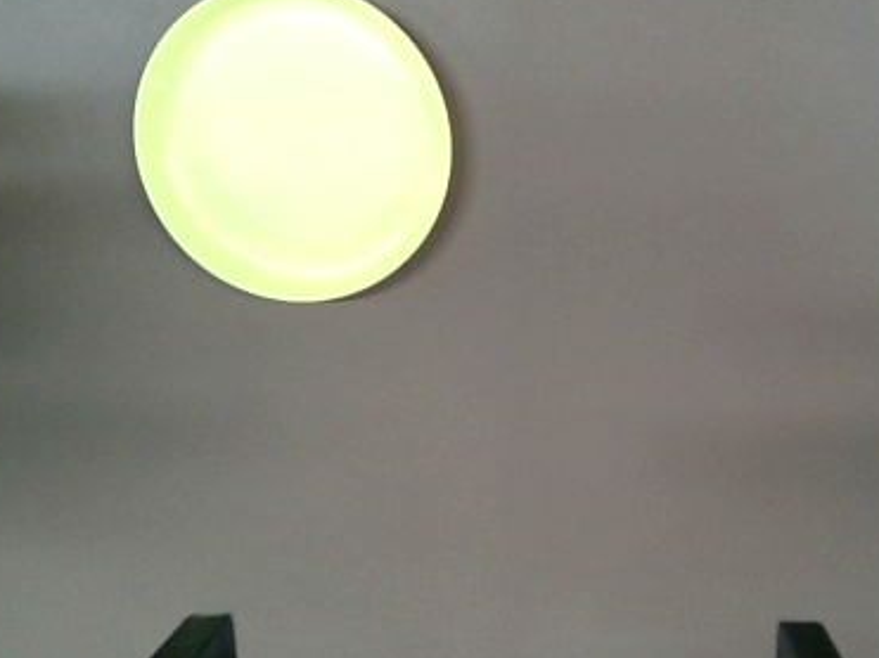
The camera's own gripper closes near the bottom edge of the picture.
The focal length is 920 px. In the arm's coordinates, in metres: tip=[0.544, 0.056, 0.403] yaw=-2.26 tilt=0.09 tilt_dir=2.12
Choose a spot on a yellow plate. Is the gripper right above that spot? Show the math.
Yellow plate: pixel (290, 107)
Going straight down, the gripper lands at: (571, 276)
Offset right in the image ≈ -0.163 m
Offset up in the image ≈ 0.103 m
Image right, in the arm's axes = (cos(yaw), sin(yaw)) = (cos(-2.26), sin(-2.26)) = (-0.636, -0.772)
Image up, in the arm's axes = (-sin(yaw), cos(yaw)) = (0.772, -0.636)
Move = offset right × image right + offset up × image up = -0.163 × (-0.636, -0.772) + 0.103 × (0.772, -0.636) = (0.183, 0.060) m
New position = tip + move = (0.544, 0.056) + (0.183, 0.060) = (0.727, 0.116) m
Length of the move = √(0.183² + 0.060²) = 0.193 m
Lined up (within 0.02 m)? 0.193 ≥ 0.02, so no
